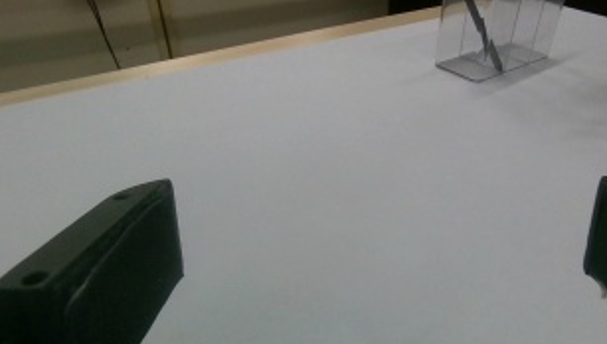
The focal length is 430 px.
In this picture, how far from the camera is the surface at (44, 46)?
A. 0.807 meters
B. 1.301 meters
B. 1.301 meters
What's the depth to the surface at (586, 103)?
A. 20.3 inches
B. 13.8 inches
B. 13.8 inches
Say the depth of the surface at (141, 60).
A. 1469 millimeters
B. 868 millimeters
A. 1469 millimeters
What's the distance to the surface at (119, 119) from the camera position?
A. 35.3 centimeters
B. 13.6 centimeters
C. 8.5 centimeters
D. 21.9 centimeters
A. 35.3 centimeters
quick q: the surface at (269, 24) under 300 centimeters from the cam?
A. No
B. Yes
B. Yes
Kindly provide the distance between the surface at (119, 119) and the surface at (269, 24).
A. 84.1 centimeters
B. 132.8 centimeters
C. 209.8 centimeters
B. 132.8 centimeters
